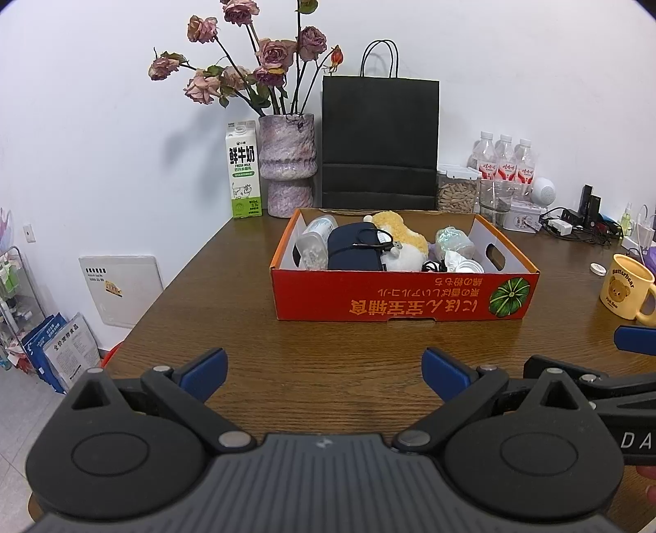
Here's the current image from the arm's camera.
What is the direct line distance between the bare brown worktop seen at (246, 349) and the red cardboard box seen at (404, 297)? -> Roughly 18.4 centimeters in a straight line.
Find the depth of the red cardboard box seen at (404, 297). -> Roughly 33.4 centimeters.
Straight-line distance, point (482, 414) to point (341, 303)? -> I'd say 27.2 centimeters.
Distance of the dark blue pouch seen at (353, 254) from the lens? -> About 38.3 centimeters.
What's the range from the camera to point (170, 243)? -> It's 88.3 centimeters away.
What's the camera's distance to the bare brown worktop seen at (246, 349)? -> That's 32.2 centimeters.
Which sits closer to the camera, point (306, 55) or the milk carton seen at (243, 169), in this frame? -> Going with point (306, 55).
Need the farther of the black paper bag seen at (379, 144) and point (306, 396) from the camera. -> The black paper bag seen at (379, 144) is further.
